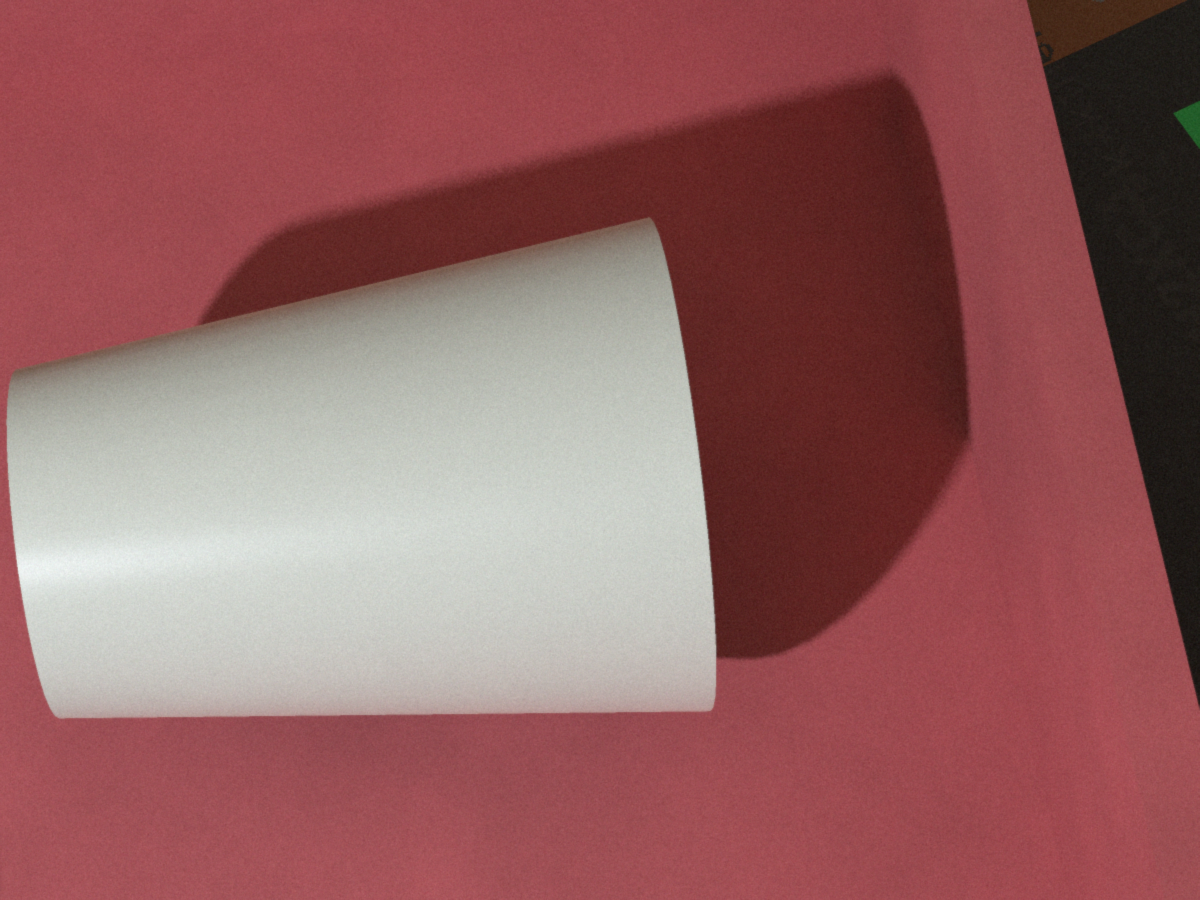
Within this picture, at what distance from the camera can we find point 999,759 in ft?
1.79

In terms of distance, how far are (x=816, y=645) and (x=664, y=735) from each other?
0.03 metres

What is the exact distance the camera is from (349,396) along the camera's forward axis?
19.27 inches

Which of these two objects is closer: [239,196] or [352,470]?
[352,470]

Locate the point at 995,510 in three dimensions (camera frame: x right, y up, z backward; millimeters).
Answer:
(73, -11, -556)

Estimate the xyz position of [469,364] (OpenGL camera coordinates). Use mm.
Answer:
(-21, 14, -490)

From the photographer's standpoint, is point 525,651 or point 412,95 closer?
point 525,651

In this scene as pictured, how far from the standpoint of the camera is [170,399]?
1.621ft

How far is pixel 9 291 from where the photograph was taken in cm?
59.1

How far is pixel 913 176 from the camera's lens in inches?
23.63

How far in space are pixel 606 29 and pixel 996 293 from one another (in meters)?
0.13

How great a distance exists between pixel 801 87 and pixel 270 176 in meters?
0.11

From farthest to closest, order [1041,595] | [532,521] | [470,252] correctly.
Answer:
[470,252] > [1041,595] > [532,521]

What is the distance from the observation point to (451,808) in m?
0.54

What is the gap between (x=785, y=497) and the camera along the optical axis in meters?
0.57

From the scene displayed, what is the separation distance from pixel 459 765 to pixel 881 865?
3.05 inches

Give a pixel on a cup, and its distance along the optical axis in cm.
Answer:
(377, 501), 48.5 cm

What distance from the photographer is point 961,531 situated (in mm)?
566
